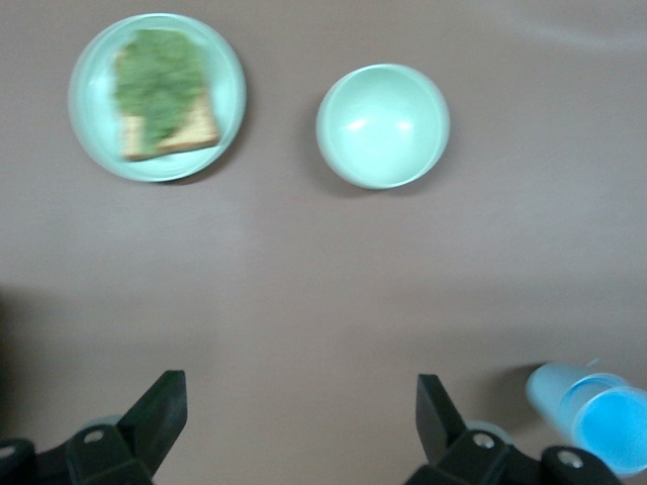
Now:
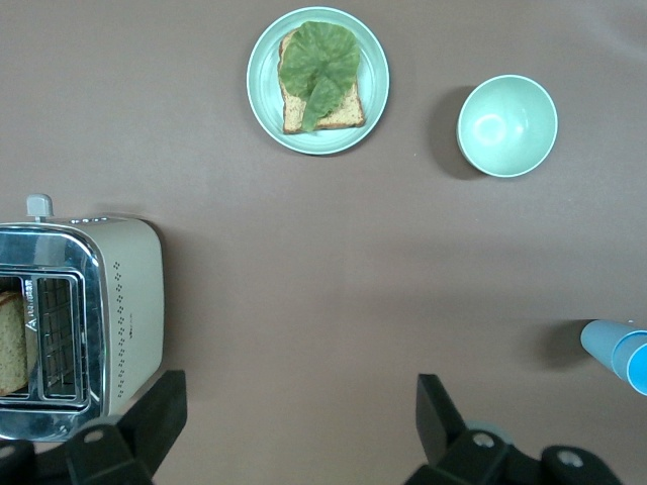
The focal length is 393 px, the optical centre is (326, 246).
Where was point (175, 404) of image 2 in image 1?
on the gripper
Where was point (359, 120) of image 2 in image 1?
[212, 137]
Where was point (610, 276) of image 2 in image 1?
[554, 304]
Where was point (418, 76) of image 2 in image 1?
[282, 81]
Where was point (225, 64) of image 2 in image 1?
[58, 88]
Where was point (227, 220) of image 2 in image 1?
[69, 269]
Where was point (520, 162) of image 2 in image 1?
[410, 168]
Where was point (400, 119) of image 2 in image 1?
[266, 133]
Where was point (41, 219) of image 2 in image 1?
out of view
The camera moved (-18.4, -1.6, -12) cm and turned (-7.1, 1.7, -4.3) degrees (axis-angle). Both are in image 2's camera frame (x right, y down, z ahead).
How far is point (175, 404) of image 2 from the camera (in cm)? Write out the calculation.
In image 1: it moves with the camera, so can't triangulate
Depth ~ 14.1 cm
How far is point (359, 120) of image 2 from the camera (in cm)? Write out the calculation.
In image 1: (212, 137)
Lens distortion: small
Without the rotation = (212, 137) rotated by (7.1, -1.7, 4.3) degrees = (205, 72)
Disparity in x = 205 - 359 = -154 px
Pixels from centre = 205 - 326 = -121 px
Depth = (focal length * move right - pixels from centre * move ahead) / disparity = (393 * (-18.4) - (-121) * (-12)) / (-154) = (-7231.2 - 1452) / (-154) = -8683.2 / (-154) = 56.4 cm
